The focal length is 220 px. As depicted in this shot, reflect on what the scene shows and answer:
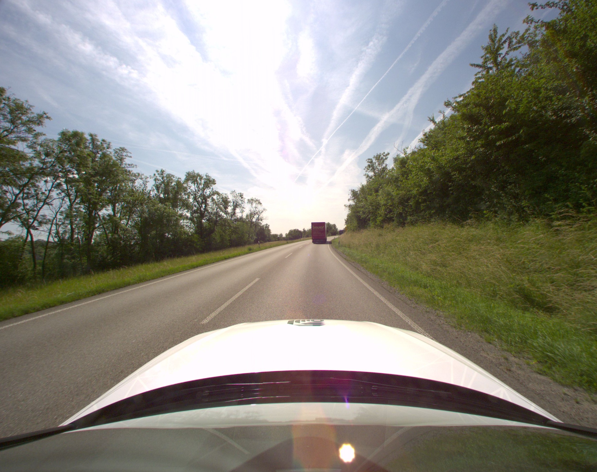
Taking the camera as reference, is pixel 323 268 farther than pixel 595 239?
Yes

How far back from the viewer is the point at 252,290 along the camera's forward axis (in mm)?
6455

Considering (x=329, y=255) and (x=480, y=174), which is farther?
(x=329, y=255)

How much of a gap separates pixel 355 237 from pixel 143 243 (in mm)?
31793

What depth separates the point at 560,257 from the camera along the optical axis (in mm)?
4755

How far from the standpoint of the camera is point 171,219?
33904 mm

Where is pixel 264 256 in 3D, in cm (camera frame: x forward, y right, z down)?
(1699, -293, 166)

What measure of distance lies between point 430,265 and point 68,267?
33.2 m

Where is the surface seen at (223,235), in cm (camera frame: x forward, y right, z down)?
(6642, -2339, 27)

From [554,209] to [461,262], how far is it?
272cm

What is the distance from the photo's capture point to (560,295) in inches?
150

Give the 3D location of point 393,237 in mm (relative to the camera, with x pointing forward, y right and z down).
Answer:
(14796, 6026, 177)

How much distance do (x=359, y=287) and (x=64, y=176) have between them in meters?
26.3

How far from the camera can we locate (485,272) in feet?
17.5

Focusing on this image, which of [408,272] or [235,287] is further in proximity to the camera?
[408,272]

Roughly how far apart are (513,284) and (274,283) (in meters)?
5.93

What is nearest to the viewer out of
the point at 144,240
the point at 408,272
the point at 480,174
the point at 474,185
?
the point at 408,272

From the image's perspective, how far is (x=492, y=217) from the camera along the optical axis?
8478 millimetres

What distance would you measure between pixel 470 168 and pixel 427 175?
9.14 ft

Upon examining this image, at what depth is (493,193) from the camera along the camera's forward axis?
869cm

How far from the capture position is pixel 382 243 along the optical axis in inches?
618

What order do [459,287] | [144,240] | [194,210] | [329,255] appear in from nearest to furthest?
1. [459,287]
2. [329,255]
3. [144,240]
4. [194,210]

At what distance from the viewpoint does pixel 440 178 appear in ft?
38.6
